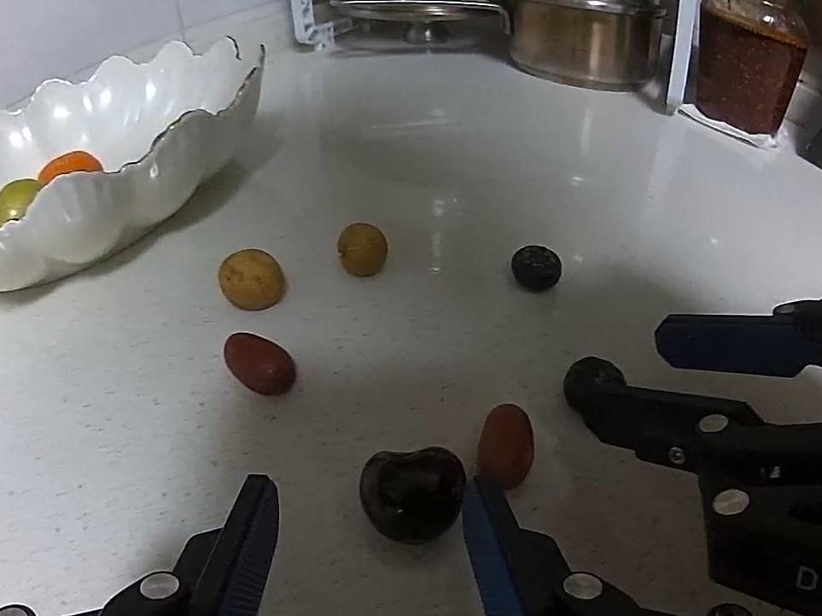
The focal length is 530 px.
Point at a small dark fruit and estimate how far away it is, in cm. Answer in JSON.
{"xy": [411, 491], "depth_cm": 13.2}
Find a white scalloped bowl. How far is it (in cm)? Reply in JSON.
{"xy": [69, 226], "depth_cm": 20.2}
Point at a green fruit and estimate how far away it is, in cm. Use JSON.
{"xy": [17, 195], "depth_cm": 22.4}
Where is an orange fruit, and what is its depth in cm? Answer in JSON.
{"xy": [78, 160], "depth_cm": 27.0}
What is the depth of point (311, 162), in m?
0.31
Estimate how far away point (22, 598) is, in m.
0.13
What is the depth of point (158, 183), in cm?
22.3
